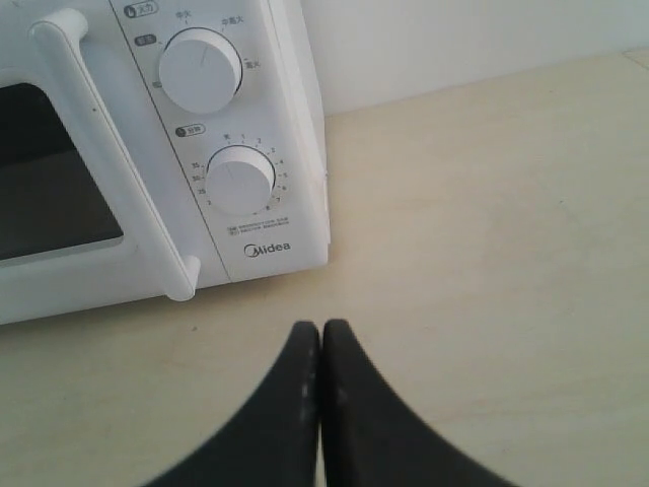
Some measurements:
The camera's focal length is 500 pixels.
Input: Depth-wise, the microwave @ x=163, y=142 or the surface at x=521, y=174: which comes first?
a: the surface at x=521, y=174 b: the microwave @ x=163, y=142
Output: b
Input: Depth estimate for the surface at x=474, y=427, please.
a: 14.7cm b: 7.8cm c: 27.6cm
Output: c
Input: Need depth of the surface at x=550, y=337 from the camera.
a: 61.4cm b: 31.3cm
Output: b
